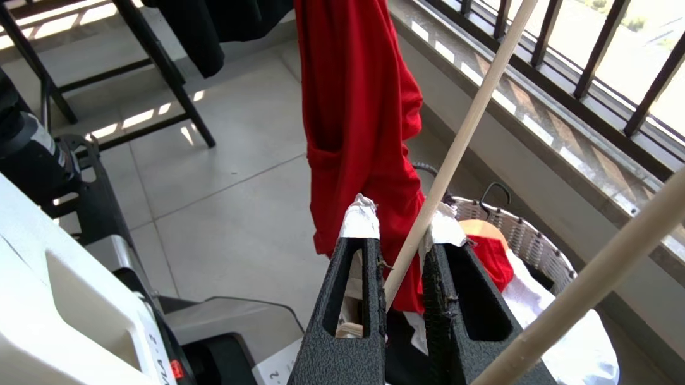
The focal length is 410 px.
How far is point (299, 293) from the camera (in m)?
1.015
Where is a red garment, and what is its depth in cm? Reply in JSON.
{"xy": [490, 251], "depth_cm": 63.2}
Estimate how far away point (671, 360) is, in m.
0.812
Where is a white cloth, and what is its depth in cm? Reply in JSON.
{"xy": [580, 359], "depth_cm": 52.0}
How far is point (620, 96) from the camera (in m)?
0.802
